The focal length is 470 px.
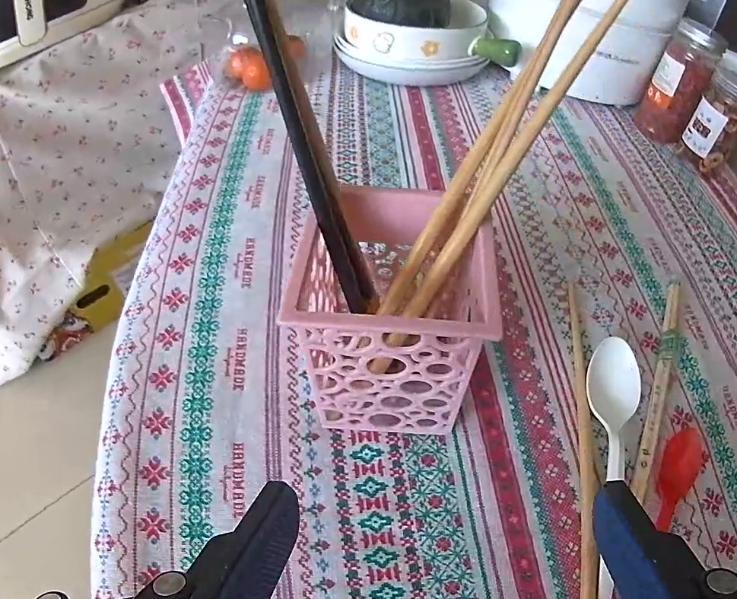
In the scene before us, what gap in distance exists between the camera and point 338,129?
404 mm

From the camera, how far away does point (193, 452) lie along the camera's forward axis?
0.228 m

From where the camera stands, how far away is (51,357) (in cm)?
61.2

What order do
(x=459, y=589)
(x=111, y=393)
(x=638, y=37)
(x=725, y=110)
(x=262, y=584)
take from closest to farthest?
(x=262, y=584)
(x=459, y=589)
(x=111, y=393)
(x=725, y=110)
(x=638, y=37)

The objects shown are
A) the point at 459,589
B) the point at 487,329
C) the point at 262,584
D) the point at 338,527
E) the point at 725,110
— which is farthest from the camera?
the point at 725,110

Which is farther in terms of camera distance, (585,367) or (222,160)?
(222,160)

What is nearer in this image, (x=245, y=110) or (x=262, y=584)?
(x=262, y=584)

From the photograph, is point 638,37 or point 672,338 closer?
point 672,338

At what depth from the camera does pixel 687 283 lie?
0.304 meters

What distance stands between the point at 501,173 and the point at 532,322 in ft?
0.436

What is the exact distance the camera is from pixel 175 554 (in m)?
0.194

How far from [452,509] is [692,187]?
0.405m

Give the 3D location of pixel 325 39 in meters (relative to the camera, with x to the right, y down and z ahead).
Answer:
(-0.060, -0.297, 0.476)

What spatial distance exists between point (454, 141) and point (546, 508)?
0.313 meters

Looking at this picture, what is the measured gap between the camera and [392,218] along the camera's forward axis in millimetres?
210

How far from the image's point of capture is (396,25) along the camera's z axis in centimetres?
39.1

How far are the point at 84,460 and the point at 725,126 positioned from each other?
0.862 meters

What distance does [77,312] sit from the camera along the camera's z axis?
1.978 feet

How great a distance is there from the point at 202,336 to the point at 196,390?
36 mm

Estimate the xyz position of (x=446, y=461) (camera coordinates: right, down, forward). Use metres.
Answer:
(0.038, 0.082, 0.225)

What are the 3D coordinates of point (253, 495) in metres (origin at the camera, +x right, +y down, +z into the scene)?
(-0.060, 0.095, 0.215)

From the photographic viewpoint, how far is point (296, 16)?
0.446 metres

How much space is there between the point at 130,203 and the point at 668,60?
0.692 metres
